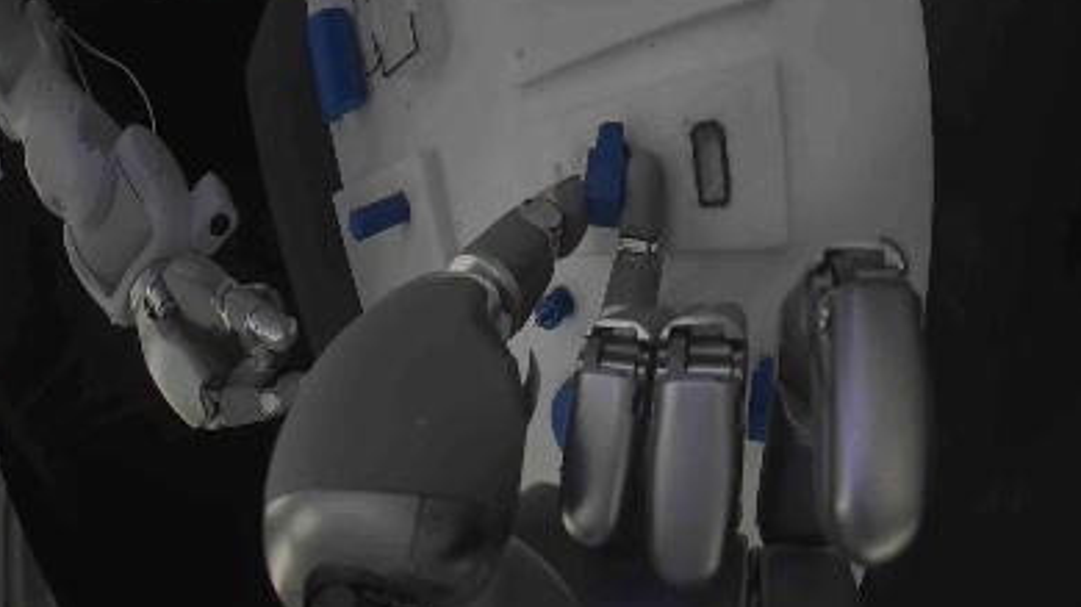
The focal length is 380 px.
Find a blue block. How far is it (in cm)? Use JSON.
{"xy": [336, 73], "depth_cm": 20.9}
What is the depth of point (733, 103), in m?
0.103
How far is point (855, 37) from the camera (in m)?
0.081
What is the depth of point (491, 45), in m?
0.161
